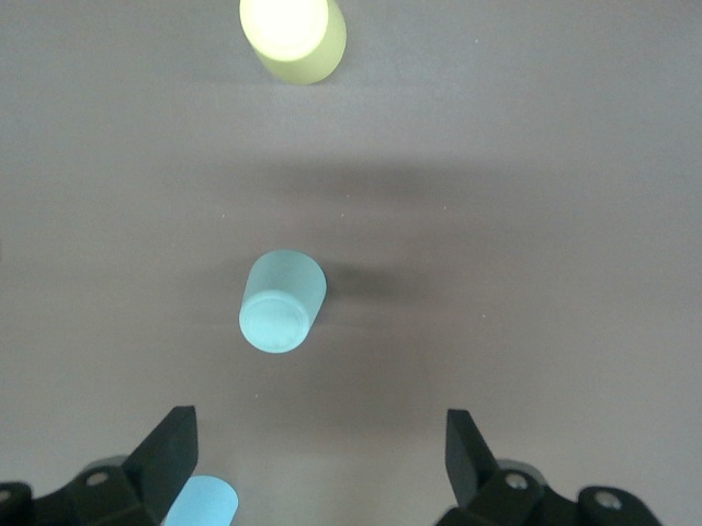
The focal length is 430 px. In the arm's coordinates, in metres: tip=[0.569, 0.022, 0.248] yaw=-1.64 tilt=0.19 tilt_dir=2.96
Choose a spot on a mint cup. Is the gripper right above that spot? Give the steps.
Mint cup: at (282, 301)
Spot straight below the gripper: (345, 246)
Error right in the image ≈ -0.047 m
Error up in the image ≈ -0.021 m
Image right, in the arm's axes = (cos(yaw), sin(yaw)) = (cos(-1.64), sin(-1.64)) = (-0.069, -0.998)
Image up, in the arm's axes = (-sin(yaw), cos(yaw)) = (0.998, -0.069)
Move = error right · image right + error up · image up = -0.047 · (-0.069, -0.998) + (-0.021) · (0.998, -0.069) = (-0.018, 0.048) m
Target = tip + move = (0.569, 0.022) + (-0.018, 0.048) = (0.551, 0.070) m
Distance to move = √((-0.018)² + 0.048²) = 0.051 m
Lined up (within 0.02 m)? 0.051 ≥ 0.02, so no
